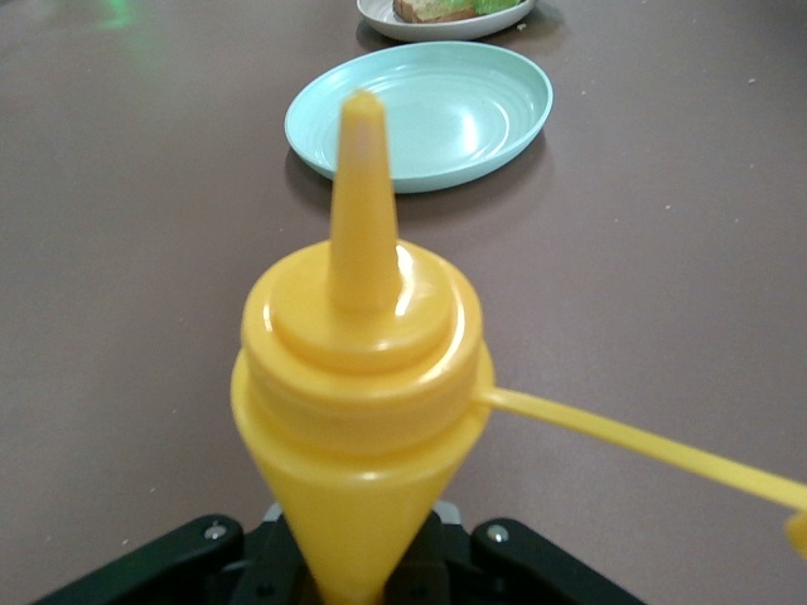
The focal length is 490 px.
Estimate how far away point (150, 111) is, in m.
0.466
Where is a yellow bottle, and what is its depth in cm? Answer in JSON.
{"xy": [362, 364], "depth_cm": 6.9}
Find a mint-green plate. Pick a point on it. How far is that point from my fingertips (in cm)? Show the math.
Where the fingertips would meet: pixel (374, 482), depth ≈ 16.4 cm
Mint-green plate: pixel (467, 103), depth ≈ 38.9 cm
Forward = object depth - fingertip depth = 38.9 - 16.4 = 22.5 cm
Right of the fingertips ≈ 5.9 cm
Down from the fingertips ≈ -22.0 cm
Distance = √(forward² + right² + down²) = √(22.5² + 5.9² + (-22.0)²) = 32.0 cm
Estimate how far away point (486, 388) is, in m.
0.094
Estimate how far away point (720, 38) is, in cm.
42.2
